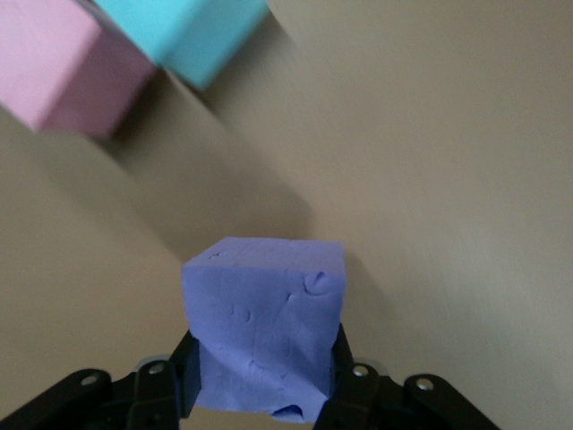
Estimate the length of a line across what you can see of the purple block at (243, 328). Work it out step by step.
Physical size: about 5.6 cm
Edge pixels: (189, 326), (337, 332)
Size in the image = sqrt((337 - 189)^2 + (332 - 326)^2) = 148 px
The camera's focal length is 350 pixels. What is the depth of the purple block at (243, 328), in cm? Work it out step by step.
Depth = focal length * physical size / size in the image = 350 * 5.6 / 148 = 13.2 cm
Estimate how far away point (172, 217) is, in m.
0.23
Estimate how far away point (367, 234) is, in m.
0.21
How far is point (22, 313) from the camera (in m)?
0.25
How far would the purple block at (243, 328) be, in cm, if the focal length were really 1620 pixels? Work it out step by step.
Depth = focal length * physical size / size in the image = 1620 * 5.6 / 148 = 61.3 cm
